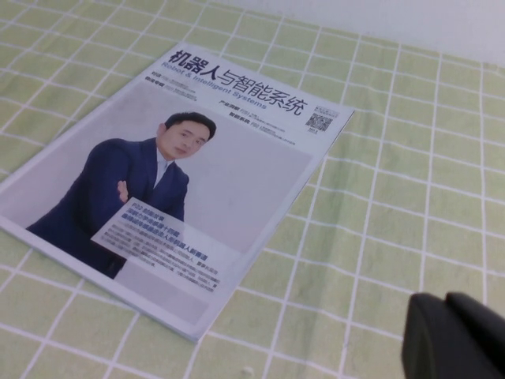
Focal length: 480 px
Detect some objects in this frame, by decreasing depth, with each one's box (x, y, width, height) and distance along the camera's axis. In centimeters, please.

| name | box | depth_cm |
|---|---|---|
| green checkered tablecloth | [0, 0, 505, 379] | 42.0 |
| magazine | [0, 43, 354, 298] | 39.9 |

